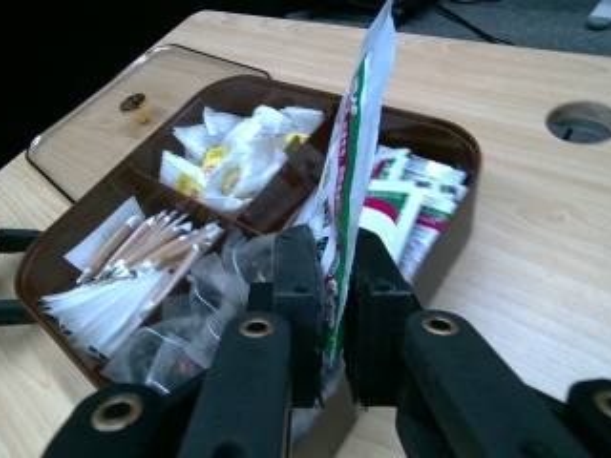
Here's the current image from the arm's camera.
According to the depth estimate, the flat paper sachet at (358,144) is 81 millimetres from the camera.
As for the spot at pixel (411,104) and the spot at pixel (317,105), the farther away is the spot at pixel (411,104).
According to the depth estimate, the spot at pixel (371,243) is 96 millimetres from the camera.
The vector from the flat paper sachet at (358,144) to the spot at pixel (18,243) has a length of 391 millimetres.
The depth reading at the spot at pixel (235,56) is 513 millimetres.
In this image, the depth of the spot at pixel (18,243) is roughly 363 millimetres.
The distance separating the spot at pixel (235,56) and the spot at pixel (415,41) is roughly 216 millimetres.
